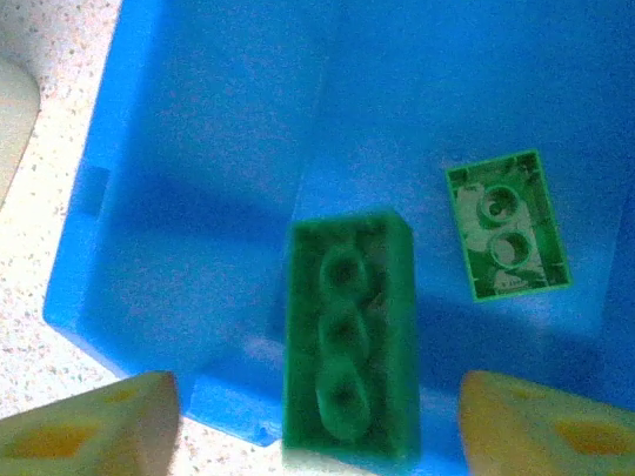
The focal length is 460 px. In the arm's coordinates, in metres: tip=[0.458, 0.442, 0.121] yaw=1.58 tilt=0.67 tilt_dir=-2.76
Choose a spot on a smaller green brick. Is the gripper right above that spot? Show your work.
Smaller green brick: pixel (507, 226)
Going straight down, the gripper lands at: (324, 391)
Error right in the image ≈ 0.047 m
Error up in the image ≈ 0.046 m
Image right, in the arm's axes = (cos(yaw), sin(yaw)) = (cos(1.58), sin(1.58)) = (-0.009, 1.000)
Image up, in the arm's axes = (-sin(yaw), cos(yaw)) = (-1.000, -0.009)
Move = error right × image right + error up × image up = 0.047 × (-0.009, 1.000) + 0.046 × (-1.000, -0.009) = (-0.046, 0.047) m
Target = tip + move = (0.458, 0.442) + (-0.046, 0.047) = (0.412, 0.489) m
Length of the move = √((-0.046)² + 0.047²) = 0.066 m
Lined up (within 0.02 m)? 0.066 ≥ 0.02, so no
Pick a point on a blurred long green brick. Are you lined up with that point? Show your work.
Blurred long green brick: pixel (352, 339)
Going straight down, the gripper lands at: (324, 391)
Error right in the image ≈ 0.005 m
Error up in the image ≈ 0.011 m
Image right, in the arm's axes = (cos(yaw), sin(yaw)) = (cos(1.58), sin(1.58)) = (-0.009, 1.000)
Image up, in the arm's axes = (-sin(yaw), cos(yaw)) = (-1.000, -0.009)
Move = error right × image right + error up × image up = 0.005 × (-0.009, 1.000) + 0.011 × (-1.000, -0.009) = (-0.011, 0.005) m
Target = tip + move = (0.458, 0.442) + (-0.011, 0.005) = (0.447, 0.447) m
Length of the move = √((-0.011)² + 0.005²) = 0.012 m
Lined up (within 0.02 m)? 0.012 < 0.02, so yes
